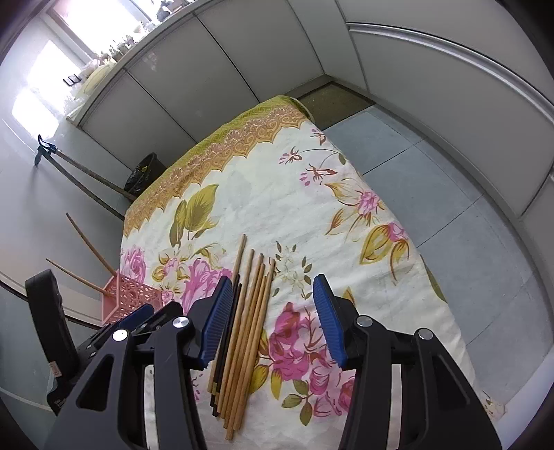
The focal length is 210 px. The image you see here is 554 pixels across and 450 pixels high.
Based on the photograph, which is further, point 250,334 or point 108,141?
point 108,141

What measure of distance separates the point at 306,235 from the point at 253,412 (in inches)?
9.45

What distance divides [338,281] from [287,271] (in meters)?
0.067

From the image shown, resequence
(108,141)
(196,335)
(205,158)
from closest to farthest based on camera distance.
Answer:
(196,335) < (205,158) < (108,141)

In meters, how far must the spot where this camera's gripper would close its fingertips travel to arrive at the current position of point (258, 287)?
0.145

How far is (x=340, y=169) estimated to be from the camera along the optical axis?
0.296 m

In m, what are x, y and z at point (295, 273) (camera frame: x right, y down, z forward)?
(0.028, 0.053, 0.256)

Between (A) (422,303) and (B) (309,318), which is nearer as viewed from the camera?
(A) (422,303)

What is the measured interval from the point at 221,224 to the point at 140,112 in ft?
3.025

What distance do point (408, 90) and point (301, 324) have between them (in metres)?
0.716

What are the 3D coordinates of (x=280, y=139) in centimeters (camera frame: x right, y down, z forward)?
(1.4, -17.5, 39.0)

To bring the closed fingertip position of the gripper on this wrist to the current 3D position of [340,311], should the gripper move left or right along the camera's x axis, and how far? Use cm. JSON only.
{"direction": "right", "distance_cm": 2.8}

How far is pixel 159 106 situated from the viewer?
0.819 m

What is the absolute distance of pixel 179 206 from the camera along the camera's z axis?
0.451 metres

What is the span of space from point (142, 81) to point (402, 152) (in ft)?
3.774

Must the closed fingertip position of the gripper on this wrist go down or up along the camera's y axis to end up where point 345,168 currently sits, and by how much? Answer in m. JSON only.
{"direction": "up", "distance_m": 0.126}

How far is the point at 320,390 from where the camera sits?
17.3 cm

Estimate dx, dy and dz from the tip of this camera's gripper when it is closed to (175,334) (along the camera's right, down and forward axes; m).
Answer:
(-0.038, 0.003, -0.061)

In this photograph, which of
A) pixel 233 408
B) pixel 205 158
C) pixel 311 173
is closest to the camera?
pixel 233 408

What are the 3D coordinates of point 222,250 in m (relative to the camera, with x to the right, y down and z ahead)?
(-0.080, 0.034, 0.332)

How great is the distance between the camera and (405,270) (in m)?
0.192

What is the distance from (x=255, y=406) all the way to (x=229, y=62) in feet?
3.842

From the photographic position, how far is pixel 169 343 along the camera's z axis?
0.062 m

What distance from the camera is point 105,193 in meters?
0.768

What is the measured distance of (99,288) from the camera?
0.282m

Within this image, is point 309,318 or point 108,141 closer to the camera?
point 309,318

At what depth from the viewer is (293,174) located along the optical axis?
33.3cm
